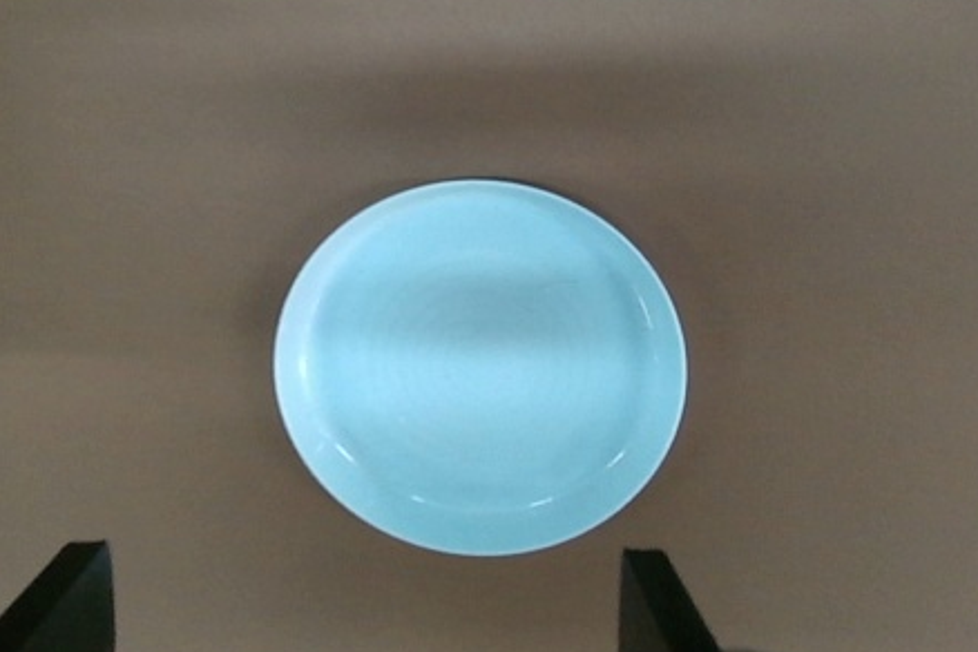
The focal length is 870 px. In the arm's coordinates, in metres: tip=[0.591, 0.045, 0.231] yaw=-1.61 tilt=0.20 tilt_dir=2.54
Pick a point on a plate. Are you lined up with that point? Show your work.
Plate: at (478, 353)
Going straight down, the gripper lands at: (456, 244)
Gap right in the picture: about 0.009 m
Gap up in the picture: about -0.054 m
Picture right, in the arm's axes = (cos(yaw), sin(yaw)) = (cos(-1.61), sin(-1.61)) = (-0.039, -0.999)
Picture up, in the arm's axes = (-sin(yaw), cos(yaw)) = (0.999, -0.039)
Move = gap right * picture right + gap up * picture up = 0.009 * (-0.039, -0.999) + (-0.054) * (0.999, -0.039) = (-0.054, -0.007) m
New position = tip + move = (0.591, 0.045) + (-0.054, -0.007) = (0.537, 0.038) m
Distance to move = sqrt((-0.054)^2 + (-0.007)^2) = 0.054 m
Lined up (within 0.02 m)? 0.054 >= 0.02, so no
